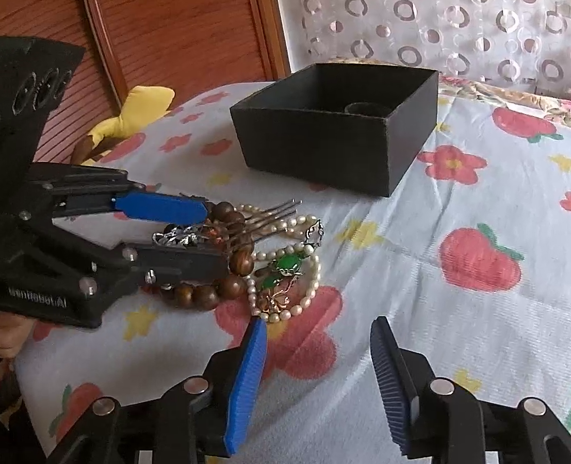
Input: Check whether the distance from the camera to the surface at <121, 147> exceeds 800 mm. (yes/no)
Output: No.
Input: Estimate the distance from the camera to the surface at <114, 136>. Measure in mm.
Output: The depth is 673 mm.
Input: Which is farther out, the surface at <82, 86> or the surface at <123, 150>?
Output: The surface at <82, 86> lies farther out.
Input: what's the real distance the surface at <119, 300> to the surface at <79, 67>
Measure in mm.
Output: roughly 857 mm
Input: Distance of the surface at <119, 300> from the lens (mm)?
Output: I'd say 186 mm.
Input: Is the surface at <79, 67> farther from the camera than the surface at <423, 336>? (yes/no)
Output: Yes.
